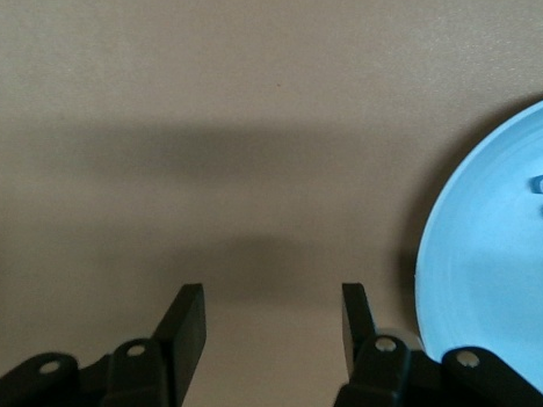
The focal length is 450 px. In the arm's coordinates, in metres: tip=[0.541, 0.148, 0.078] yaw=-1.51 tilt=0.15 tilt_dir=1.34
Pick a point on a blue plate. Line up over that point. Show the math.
Blue plate: at (499, 283)
Going straight down, the gripper lands at: (302, 237)
Gap right in the picture ≈ 0.102 m
Gap up in the picture ≈ -0.020 m
Picture right, in the arm's axes = (cos(yaw), sin(yaw)) = (cos(-1.51), sin(-1.51)) = (0.061, -0.998)
Picture up, in the arm's axes = (-sin(yaw), cos(yaw)) = (0.998, 0.061)
Move = gap right * picture right + gap up * picture up = 0.102 * (0.061, -0.998) + (-0.020) * (0.998, 0.061) = (-0.014, -0.103) m
New position = tip + move = (0.541, 0.148) + (-0.014, -0.103) = (0.527, 0.045) m
Distance to move = sqrt((-0.014)^2 + (-0.103)^2) = 0.104 m
Lined up before moving (within 0.02 m)? 0.104 >= 0.02, so no
